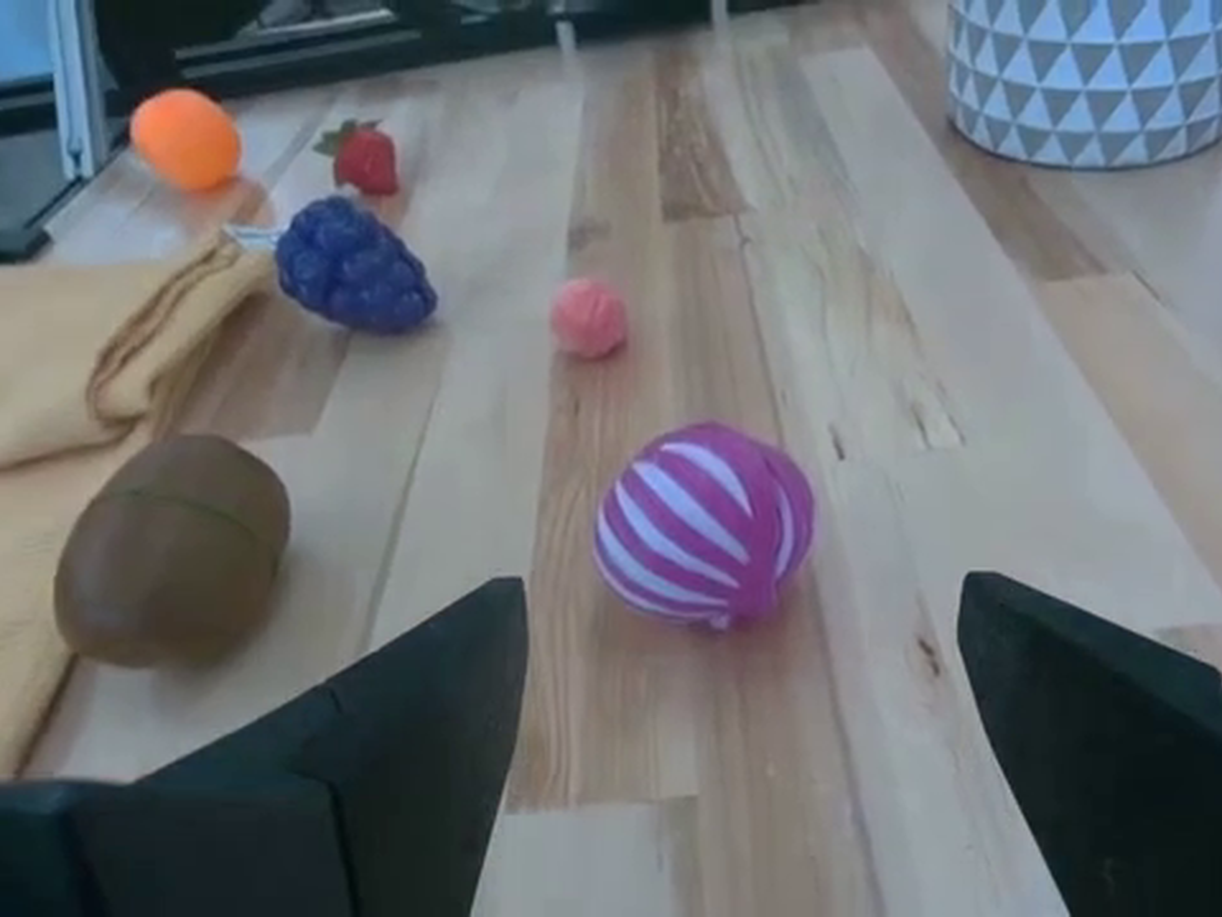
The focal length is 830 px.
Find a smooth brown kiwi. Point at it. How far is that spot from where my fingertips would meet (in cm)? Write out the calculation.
Where the fingertips would meet: at (747, 606), depth ≈ 10.9 cm
Smooth brown kiwi: at (169, 561), depth ≈ 20.6 cm
Ahead = object depth - fingertip depth = 20.6 - 10.9 = 9.7 cm
Right of the fingertips ≈ -13.5 cm
Down from the fingertips ≈ 0.6 cm
Total distance = √(ahead² + right² + down²) = √(9.7² + (-13.5)² + 0.6²) = 16.6 cm
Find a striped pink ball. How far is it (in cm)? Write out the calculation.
Location: (706, 505)
Edges: (612, 486), (795, 568)
Size in the image = √((795 - 612)² + (568 - 486)²) = 201 px
Real size ≈ 4.7 cm
Depth = focal length · real size / size in the image = 830 · 4.7 / 201 = 19.4 cm
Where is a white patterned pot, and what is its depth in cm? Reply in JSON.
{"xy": [1098, 85], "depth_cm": 32.6}
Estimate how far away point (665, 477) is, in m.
0.188
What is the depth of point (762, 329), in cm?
30.4
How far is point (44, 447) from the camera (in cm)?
29.0
